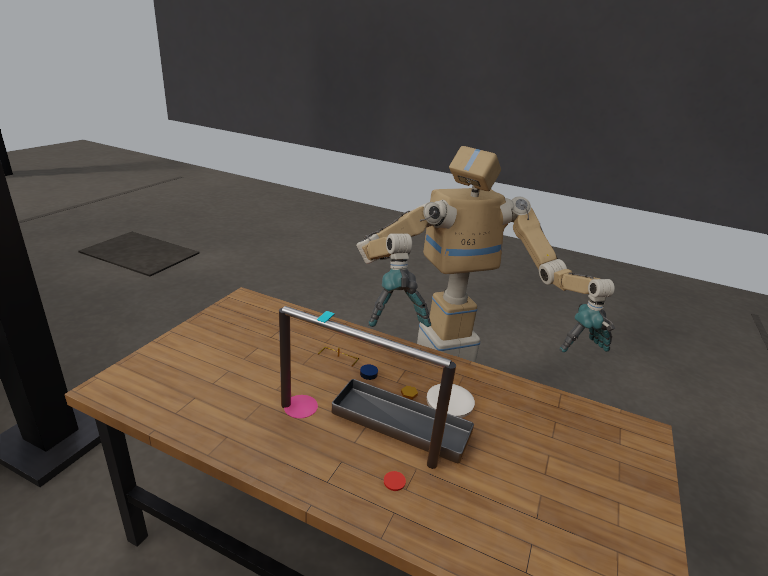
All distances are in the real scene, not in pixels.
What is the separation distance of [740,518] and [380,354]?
2.111 meters

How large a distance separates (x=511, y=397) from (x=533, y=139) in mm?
6492

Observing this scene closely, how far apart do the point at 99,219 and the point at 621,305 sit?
5.441 m

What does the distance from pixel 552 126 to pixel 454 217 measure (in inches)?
235.34

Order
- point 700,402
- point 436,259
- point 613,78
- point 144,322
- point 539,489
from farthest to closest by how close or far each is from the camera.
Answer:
point 613,78 > point 144,322 > point 700,402 > point 436,259 > point 539,489

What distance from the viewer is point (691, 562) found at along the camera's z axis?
7.393ft

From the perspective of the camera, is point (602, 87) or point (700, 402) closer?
point (700, 402)

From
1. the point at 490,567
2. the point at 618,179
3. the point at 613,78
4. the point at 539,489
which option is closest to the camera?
the point at 490,567

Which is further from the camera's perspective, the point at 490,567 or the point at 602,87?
the point at 602,87

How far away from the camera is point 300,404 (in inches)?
68.64

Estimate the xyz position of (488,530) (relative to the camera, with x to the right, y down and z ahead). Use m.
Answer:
(0.295, 0.685, 1.363)

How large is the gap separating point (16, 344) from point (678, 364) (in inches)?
165.60

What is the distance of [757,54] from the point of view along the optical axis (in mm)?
6008

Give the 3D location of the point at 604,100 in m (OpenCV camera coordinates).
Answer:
(3.144, -2.673, 6.883)

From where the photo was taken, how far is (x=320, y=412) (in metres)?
1.723

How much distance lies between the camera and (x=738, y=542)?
2368 millimetres

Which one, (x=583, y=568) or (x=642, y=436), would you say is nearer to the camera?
(x=583, y=568)

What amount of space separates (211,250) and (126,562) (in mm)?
3222

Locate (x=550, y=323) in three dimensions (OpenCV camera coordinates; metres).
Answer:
(1.409, 0.300, 4.084)

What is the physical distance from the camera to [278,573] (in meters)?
1.726

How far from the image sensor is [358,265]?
15.668 ft

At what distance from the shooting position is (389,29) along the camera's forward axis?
7.719 m

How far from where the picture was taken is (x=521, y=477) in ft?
5.049
